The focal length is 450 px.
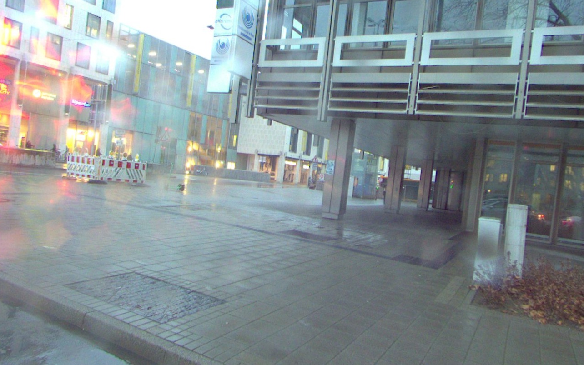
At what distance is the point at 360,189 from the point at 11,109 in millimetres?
35292

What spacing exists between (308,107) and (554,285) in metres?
7.99

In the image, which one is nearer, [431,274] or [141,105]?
[431,274]

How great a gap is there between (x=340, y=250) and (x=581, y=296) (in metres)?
4.01

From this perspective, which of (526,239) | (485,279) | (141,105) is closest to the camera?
(485,279)

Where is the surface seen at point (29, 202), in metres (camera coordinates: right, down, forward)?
(-6.24, 0.47, 10.48)

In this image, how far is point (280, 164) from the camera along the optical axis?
75.1m

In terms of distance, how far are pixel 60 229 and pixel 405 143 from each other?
49.3 feet

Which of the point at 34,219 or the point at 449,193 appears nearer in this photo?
the point at 34,219

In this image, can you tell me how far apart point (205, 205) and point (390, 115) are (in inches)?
246

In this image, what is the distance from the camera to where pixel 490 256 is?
7.24m

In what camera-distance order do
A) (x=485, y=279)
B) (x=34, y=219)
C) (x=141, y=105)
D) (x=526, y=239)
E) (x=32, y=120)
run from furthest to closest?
(x=141, y=105)
(x=32, y=120)
(x=34, y=219)
(x=526, y=239)
(x=485, y=279)

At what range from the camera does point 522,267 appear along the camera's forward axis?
722cm

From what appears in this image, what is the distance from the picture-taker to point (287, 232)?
34.2ft

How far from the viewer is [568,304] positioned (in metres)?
5.86

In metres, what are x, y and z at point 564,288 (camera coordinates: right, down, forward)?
(3.86, 1.45, 6.47)

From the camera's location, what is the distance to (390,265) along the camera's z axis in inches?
312

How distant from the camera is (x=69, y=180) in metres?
19.5

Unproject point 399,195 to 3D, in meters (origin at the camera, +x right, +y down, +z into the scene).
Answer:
(4.94, 0.57, 20.76)

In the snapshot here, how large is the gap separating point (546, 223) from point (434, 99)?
5418 mm

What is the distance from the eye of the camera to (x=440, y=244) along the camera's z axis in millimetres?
11531

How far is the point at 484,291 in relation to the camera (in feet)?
22.3

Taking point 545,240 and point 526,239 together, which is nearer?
point 526,239
